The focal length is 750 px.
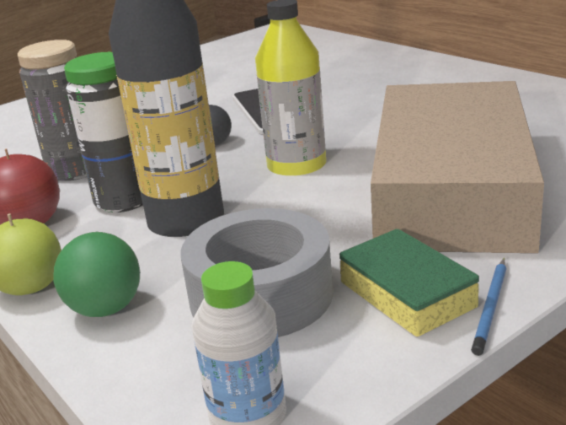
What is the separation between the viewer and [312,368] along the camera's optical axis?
0.514 metres

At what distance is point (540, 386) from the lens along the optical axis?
1.200m

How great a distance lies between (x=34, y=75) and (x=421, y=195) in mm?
421

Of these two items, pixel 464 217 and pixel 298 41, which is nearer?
pixel 464 217

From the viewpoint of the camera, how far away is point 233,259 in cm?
61.7

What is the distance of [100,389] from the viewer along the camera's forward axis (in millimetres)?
513

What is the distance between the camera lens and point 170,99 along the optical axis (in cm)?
63.2

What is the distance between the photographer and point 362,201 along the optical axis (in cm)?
72.3

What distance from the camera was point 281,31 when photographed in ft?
2.398

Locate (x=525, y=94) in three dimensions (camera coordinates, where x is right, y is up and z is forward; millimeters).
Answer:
(296, 144, 929)

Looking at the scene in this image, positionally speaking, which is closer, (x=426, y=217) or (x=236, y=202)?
(x=426, y=217)

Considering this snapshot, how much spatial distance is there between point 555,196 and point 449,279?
0.689ft

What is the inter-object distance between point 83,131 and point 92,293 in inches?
8.34

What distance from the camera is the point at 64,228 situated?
72.8cm

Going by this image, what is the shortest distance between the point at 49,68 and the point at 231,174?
0.218 m

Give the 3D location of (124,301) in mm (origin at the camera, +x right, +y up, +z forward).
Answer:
(-122, -68, 571)

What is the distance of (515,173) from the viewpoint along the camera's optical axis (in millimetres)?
601

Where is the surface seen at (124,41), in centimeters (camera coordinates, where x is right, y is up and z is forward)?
(-13.0, 14.0, 61.1)

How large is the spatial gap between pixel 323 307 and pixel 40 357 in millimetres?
214

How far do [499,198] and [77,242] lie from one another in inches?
13.02
